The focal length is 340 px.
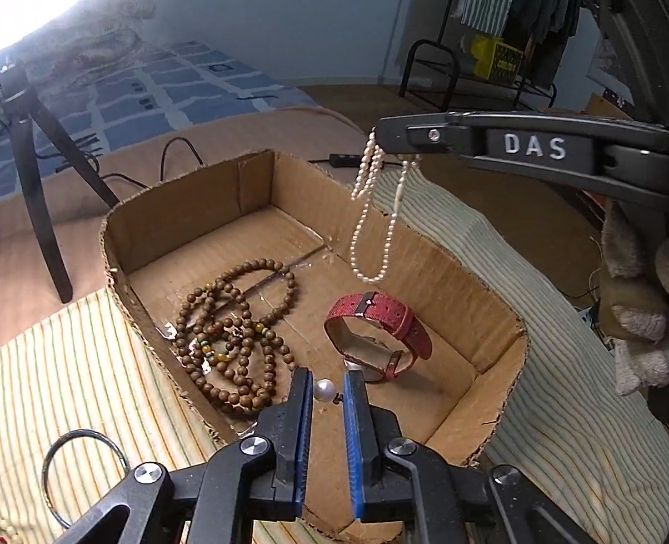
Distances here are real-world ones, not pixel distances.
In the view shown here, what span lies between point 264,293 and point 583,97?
10.385ft

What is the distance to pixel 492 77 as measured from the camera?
166.7 centimetres

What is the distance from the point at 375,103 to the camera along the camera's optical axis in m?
1.603

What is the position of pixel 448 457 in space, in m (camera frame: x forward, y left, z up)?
(0.146, -0.058, -0.091)

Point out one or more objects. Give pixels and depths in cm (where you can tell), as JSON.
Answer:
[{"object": "brown wooden bead string", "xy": [235, 336]}, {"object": "single white pearl", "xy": [325, 389]}, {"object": "cardboard box", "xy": [457, 270], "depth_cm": 22.2}, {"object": "pearl necklace", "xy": [374, 219]}, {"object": "dark bangle ring", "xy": [82, 470]}, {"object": "ring-light tripod", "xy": [30, 167]}]

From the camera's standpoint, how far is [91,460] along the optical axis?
147 mm

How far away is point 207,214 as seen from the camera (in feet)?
0.908

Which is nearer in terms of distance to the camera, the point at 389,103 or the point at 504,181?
the point at 504,181

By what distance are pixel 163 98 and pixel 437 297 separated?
0.657 metres

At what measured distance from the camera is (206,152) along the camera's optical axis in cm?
39.9

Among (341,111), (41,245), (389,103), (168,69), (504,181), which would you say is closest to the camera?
(41,245)

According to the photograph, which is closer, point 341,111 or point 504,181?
point 504,181

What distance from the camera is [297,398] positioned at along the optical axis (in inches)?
3.92

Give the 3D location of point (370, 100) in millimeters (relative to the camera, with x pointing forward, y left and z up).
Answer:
(1632, -194, 899)

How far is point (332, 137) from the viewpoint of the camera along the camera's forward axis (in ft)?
1.552

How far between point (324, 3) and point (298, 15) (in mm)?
165

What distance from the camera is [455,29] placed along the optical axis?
1.703m

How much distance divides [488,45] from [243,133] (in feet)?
6.187
